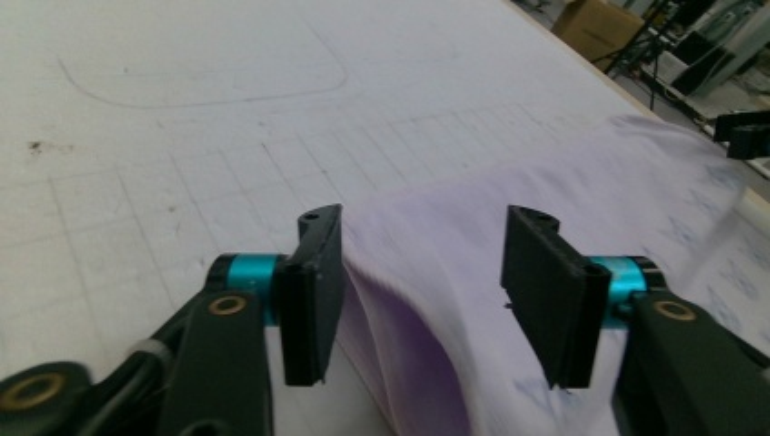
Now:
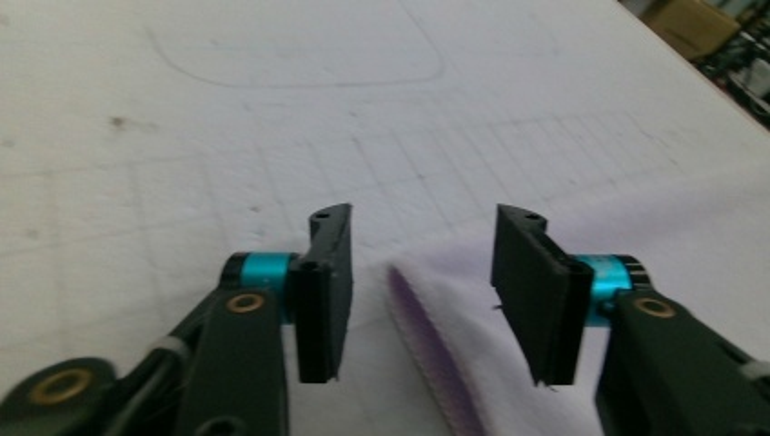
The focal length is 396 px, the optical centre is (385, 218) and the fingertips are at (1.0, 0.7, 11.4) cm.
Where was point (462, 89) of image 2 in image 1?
[364, 95]
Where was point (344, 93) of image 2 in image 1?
[252, 106]
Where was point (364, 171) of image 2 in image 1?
[272, 171]
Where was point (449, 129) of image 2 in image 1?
[351, 130]
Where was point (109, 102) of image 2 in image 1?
[26, 129]
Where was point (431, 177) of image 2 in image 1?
[334, 171]
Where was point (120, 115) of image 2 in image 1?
[37, 139]
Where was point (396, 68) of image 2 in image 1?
[302, 81]
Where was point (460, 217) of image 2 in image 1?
[360, 201]
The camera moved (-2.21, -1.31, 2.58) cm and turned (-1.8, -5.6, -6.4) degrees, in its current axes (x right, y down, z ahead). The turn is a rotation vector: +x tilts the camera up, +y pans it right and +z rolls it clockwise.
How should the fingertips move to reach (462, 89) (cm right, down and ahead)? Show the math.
Match in image 1: (364, 95)
Lens distortion: small
With the camera's turn undone = (364, 95) rotated by (1.8, 5.6, 6.4) degrees = (417, 82)
Disparity in x = 417 - 462 = -45 px
Pixels from centre = 417 - 385 = 32 px
Depth = (focal length · move right - pixels from centre · move ahead) / disparity = (396 · (-2.21) - 32 · 2.58) / (-45) = (-875.16 - 82.56) / (-45) = -957.72 / (-45) = 21.3 cm
Right of the camera = (x - centre x) · depth / focal length = (462 - 385) · 21.3 / 396 = 4.1 cm
Down from the camera = (y - centre y) · depth / focal length = (89 - 218) · 21.3 / 396 = -6.9 cm
From the fingertips = (right, down, depth) - fingertips = (4.1, -6.9, 21.3) - (1.0, 0.7, 11.4) = (3.1, -7.6, 9.9) cm
If I closed now, would that point be between the fingertips? no
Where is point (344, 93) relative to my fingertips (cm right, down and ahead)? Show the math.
Match in image 1: (252, 106)
Lens distortion: small
With the camera's turn undone = (252, 106) rotated by (1.8, 5.6, 6.4) degrees = (306, 84)
Disparity in x = 306 - 344 = -38 px
Pixels from centre = 306 - 385 = -79 px
Depth = (focal length · move right - pixels from centre · move ahead) / disparity = (396 · (-2.21) - (-79) · 2.58) / (-38) = (-875.16 - (-203.82)) / (-38) = -671.34 / (-38) = 17.7 cm
Right of the camera = (x - centre x) · depth / focal length = (344 - 385) · 17.7 / 396 = -1.8 cm
Down from the camera = (y - centre y) · depth / focal length = (93 - 218) · 17.7 / 396 = -5.6 cm
From the fingertips = (right, down, depth) - fingertips = (-1.8, -5.6, 17.7) - (1.0, 0.7, 11.4) = (-2.8, -6.3, 6.3) cm
If I closed now, would that point be between the fingertips? no
